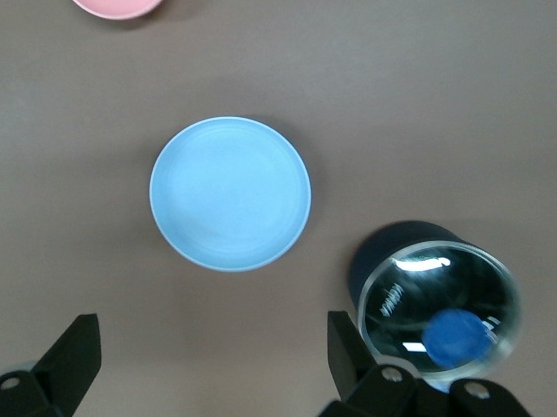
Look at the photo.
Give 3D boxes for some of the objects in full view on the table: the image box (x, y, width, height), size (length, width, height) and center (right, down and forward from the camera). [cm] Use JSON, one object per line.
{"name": "blue plate", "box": [150, 117, 161, 155], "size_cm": [19.6, 19.1, 2.2], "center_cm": [-6.0, -1.5, 48.6]}

